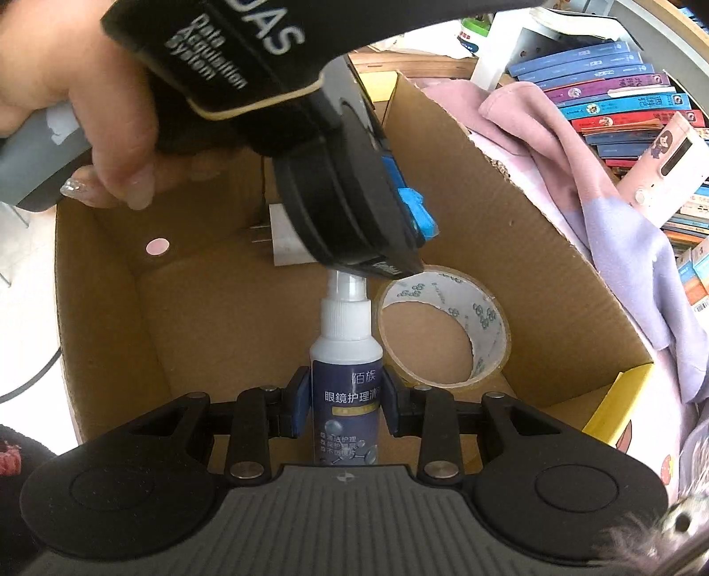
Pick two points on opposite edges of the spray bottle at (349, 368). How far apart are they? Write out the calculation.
Physical span ≈ 2.7 cm
Endpoints: (310, 368), (382, 368)
Span in pixels = 382 - 310 = 72 px
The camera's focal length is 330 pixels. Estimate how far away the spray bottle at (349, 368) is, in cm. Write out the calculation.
Depth = focal length × physical span / span in pixels = 330 × 2.7 / 72 = 12.4 cm
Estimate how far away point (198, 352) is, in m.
0.202
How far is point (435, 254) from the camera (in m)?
0.233
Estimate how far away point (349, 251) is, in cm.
8.0
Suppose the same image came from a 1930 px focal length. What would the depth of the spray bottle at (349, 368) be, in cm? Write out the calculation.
Depth = focal length × physical span / span in pixels = 1930 × 2.7 / 72 = 72.4 cm
